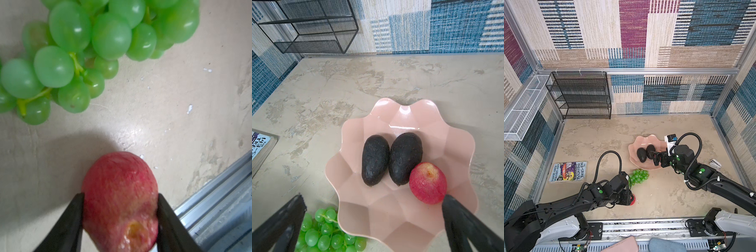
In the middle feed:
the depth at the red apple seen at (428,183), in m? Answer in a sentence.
It's about 0.208 m away.
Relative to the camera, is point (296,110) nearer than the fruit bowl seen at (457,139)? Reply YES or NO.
NO
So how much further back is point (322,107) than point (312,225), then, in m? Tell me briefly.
About 0.217 m further away.
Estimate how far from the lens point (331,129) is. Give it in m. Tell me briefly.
0.397 m or so.
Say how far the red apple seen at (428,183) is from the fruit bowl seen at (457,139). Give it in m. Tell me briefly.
Somewhere around 0.091 m.
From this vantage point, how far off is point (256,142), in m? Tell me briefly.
About 0.413 m.
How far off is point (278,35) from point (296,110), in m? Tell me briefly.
0.415 m
